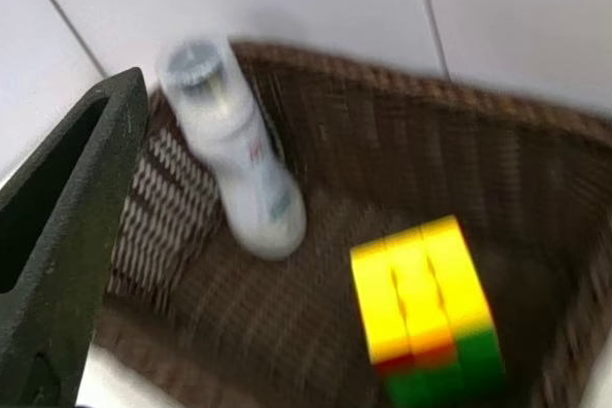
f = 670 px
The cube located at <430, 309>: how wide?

2.2 inches

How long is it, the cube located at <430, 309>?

3.4 inches

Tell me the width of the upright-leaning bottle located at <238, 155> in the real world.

1.7 inches

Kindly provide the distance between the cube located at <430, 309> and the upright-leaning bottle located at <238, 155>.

5.2 inches

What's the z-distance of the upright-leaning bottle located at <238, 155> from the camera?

14.3 inches

